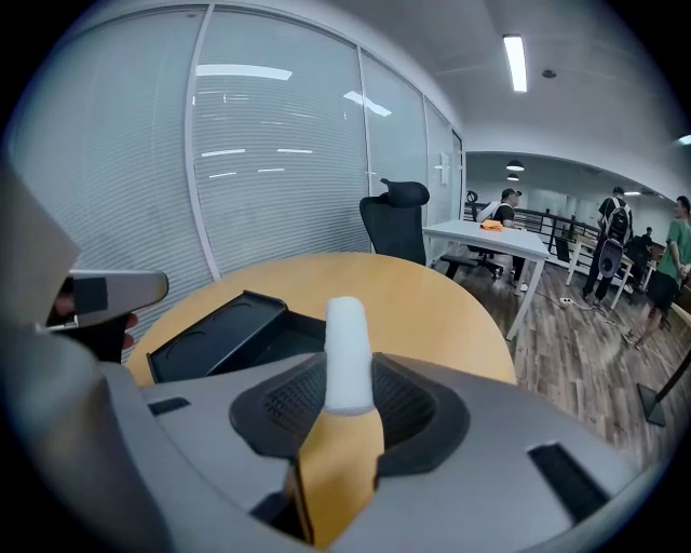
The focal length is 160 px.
Input: i need the depth for the box @ (232,329)
Measure in cm.
Output: 22.3
Input: what depth is the white desk @ (491,239) at
Measure in cm.
Output: 89.7
Input: how far the white desk @ (491,239) from the spot at (468,351)
Measure in cm.
Output: 109.1
Input: Depth to the spot at (396,173), please. Measure in cm.
Output: 125.0
